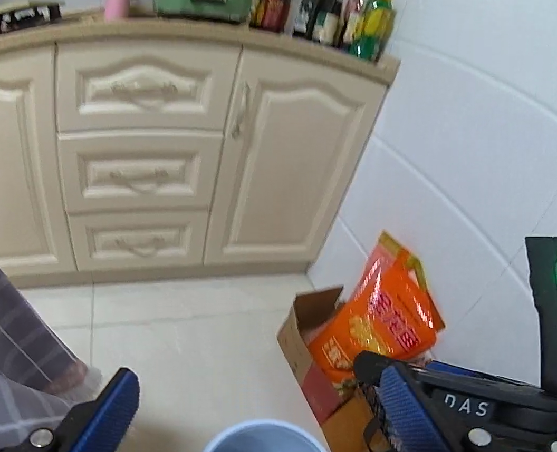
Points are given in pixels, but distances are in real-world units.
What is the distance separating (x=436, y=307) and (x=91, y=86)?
920 mm

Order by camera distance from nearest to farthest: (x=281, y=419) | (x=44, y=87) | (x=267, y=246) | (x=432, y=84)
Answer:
1. (x=44, y=87)
2. (x=432, y=84)
3. (x=281, y=419)
4. (x=267, y=246)

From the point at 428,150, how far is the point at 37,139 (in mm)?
908

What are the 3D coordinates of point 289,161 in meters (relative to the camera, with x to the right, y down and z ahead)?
(0.030, -0.175, 0.876)

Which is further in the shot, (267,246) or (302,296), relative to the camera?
(267,246)

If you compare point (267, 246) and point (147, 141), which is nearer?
point (147, 141)

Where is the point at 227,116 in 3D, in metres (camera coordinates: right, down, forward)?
(-0.116, -0.265, 0.738)

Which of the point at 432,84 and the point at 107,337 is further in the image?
the point at 107,337

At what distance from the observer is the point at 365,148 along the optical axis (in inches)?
36.15

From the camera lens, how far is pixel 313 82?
74.8 cm

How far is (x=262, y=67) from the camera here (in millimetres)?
687

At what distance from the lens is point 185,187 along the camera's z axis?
32.24 inches

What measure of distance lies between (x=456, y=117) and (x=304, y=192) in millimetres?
490

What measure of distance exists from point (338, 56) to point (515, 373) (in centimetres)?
80.4

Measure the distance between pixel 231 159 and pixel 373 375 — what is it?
0.719 m

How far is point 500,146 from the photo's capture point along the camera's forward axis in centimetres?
52.8

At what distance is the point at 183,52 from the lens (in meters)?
0.609

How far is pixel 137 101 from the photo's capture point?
0.639 m

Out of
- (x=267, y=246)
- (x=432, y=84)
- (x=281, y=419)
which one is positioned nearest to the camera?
(x=432, y=84)

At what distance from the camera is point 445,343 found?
65.0cm

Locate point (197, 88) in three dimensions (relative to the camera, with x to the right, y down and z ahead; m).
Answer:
(-0.174, -0.315, 0.672)

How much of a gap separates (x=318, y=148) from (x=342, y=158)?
0.287 feet

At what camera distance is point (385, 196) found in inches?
33.48
